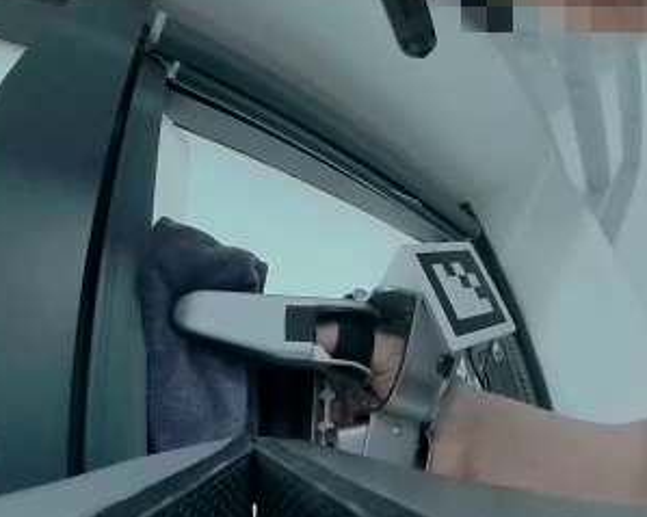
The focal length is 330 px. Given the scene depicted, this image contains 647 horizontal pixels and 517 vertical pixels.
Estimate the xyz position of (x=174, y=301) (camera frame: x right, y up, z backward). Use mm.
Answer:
(-77, -22, -157)

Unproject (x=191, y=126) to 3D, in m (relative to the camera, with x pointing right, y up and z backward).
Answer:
(-0.167, 0.177, -0.390)

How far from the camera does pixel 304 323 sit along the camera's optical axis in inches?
6.16

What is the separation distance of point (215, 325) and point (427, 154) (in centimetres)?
65.0

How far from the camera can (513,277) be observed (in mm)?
812

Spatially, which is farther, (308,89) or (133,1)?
(308,89)

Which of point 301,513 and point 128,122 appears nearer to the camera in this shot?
point 301,513

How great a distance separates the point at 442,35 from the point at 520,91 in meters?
0.230

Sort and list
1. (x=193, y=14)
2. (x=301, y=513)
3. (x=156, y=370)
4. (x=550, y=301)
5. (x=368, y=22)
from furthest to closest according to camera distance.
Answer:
(x=550, y=301) > (x=368, y=22) > (x=193, y=14) > (x=156, y=370) > (x=301, y=513)

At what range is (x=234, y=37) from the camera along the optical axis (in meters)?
0.389

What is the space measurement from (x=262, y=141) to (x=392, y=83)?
0.812 feet

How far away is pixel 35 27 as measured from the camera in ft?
0.795

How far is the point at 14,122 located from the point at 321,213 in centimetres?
46.1

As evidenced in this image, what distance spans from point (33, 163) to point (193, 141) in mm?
293

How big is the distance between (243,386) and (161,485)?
0.093 m

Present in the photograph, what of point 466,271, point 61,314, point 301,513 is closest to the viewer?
point 301,513

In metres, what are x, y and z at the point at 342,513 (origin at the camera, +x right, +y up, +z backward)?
(0.007, -0.060, -0.065)

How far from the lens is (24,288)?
105 mm

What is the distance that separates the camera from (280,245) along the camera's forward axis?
46.1 cm

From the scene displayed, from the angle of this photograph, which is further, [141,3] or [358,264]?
[358,264]

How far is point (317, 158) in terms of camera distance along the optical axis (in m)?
0.496

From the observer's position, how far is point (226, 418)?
14.8 centimetres

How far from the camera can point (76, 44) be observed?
0.179m
